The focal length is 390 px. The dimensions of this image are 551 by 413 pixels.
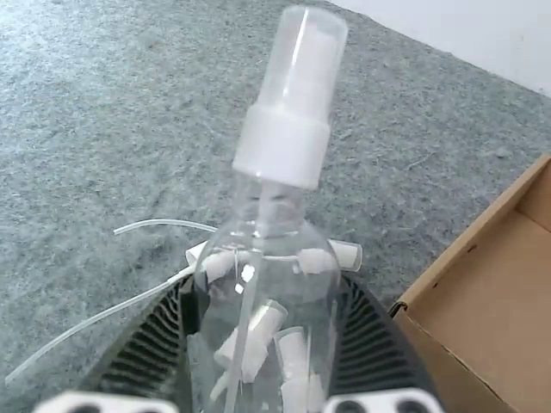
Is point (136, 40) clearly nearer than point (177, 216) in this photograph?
No

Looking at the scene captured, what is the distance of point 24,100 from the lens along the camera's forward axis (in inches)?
13.51

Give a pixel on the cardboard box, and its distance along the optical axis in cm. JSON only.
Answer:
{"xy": [492, 292], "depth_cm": 24.7}

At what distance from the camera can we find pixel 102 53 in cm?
39.5

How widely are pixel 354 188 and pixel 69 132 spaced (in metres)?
0.24

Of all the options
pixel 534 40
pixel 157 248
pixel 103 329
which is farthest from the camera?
pixel 534 40

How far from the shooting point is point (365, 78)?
15.36 inches

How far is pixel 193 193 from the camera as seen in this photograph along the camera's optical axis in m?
0.28

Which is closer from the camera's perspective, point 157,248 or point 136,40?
point 157,248

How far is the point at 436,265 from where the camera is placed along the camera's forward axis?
7.71 inches

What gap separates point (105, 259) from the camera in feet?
0.81

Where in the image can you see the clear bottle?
[259, 257]

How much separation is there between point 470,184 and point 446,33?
0.21 metres

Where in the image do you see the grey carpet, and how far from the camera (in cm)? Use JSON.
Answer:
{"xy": [103, 103], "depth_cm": 34.3}

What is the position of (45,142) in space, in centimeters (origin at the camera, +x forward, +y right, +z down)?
(31.1, -19.0, -5.2)

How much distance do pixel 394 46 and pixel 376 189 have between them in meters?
0.22

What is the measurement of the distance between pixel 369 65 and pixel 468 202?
18.8 cm

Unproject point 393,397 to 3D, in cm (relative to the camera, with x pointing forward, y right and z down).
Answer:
(7.5, 2.1, 3.6)

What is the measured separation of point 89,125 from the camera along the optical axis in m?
0.33

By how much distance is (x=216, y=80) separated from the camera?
37.5 cm
